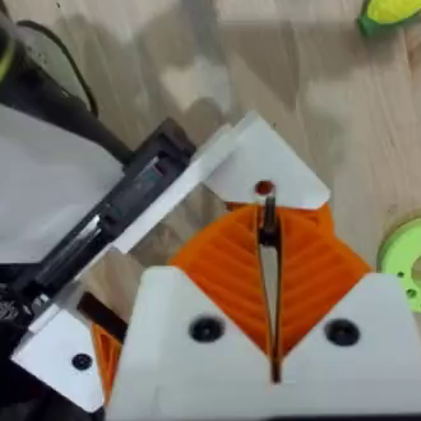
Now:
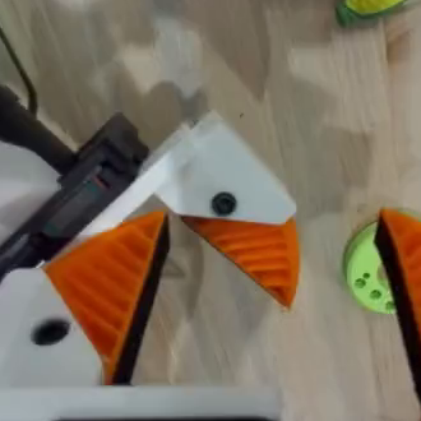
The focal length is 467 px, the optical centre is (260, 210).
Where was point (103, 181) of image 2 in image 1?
[161, 170]
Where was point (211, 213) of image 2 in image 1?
[253, 200]
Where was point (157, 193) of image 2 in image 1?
[204, 182]
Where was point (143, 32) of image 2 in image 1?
[184, 55]
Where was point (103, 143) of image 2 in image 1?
[160, 136]
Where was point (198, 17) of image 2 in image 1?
[232, 37]
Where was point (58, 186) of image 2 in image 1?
[122, 174]
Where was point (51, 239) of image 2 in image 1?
[116, 222]
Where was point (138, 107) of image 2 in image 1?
[180, 122]
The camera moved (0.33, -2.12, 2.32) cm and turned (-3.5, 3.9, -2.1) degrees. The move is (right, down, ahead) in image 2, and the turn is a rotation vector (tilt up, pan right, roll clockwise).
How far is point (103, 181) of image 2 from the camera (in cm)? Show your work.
Match in image 1: (161, 170)
Lens distortion: small
With the camera's turn undone = (161, 170) rotated by (3.5, -3.9, 2.1) degrees = (128, 136)
Parallax in y = 136 - 181 = -45 px
Pixels from centre = 136 - 210 = -74 px
Depth = (focal length * move down - pixels from centre * move ahead) / parallax = (467 * (-2.12) - (-74) * 2.32) / (-45) = (-990.04 - (-171.68)) / (-45) = -818.36 / (-45) = 18.2 cm
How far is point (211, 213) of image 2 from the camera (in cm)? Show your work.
Match in image 1: (253, 200)
Lens distortion: small
With the camera's turn undone = (253, 200) rotated by (3.5, -3.9, 2.1) degrees = (222, 170)
Parallax in y = 170 - 213 = -43 px
Pixels from centre = 170 - 210 = -40 px
Depth = (focal length * move down - pixels from centre * move ahead) / parallax = (467 * (-2.12) - (-40) * 2.32) / (-43) = (-990.04 - (-92.8)) / (-43) = -897.24 / (-43) = 20.9 cm
